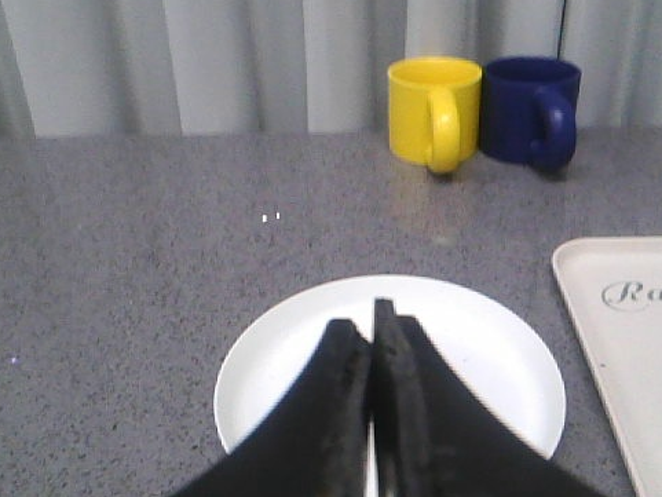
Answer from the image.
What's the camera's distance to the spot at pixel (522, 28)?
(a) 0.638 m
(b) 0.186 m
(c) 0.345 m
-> (a) 0.638 m
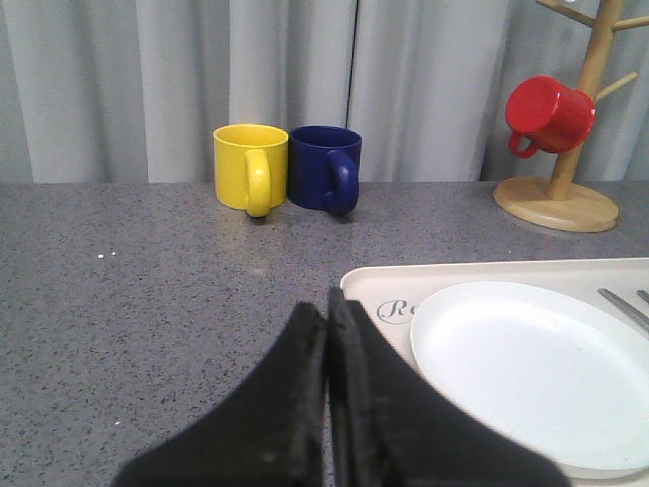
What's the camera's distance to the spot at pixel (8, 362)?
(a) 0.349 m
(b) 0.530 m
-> (a) 0.349 m
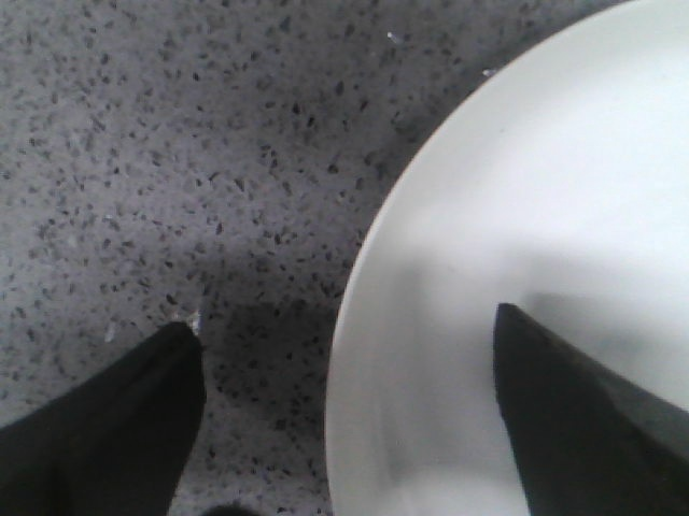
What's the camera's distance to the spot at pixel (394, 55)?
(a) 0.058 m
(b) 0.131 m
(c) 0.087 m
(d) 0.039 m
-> (b) 0.131 m
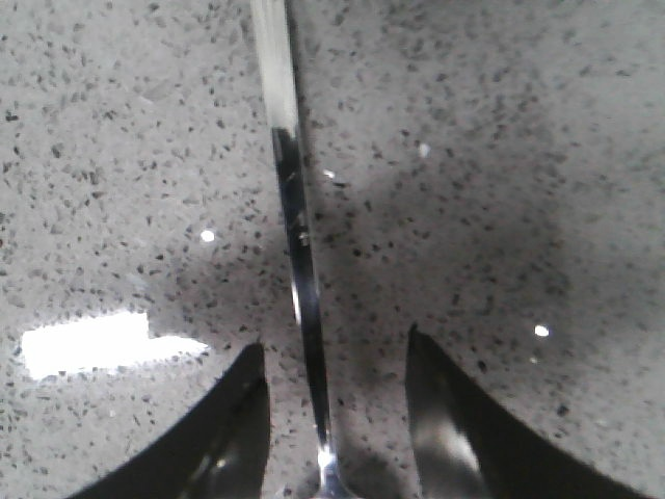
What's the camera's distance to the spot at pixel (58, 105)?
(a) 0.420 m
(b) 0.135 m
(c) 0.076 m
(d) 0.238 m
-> (b) 0.135 m
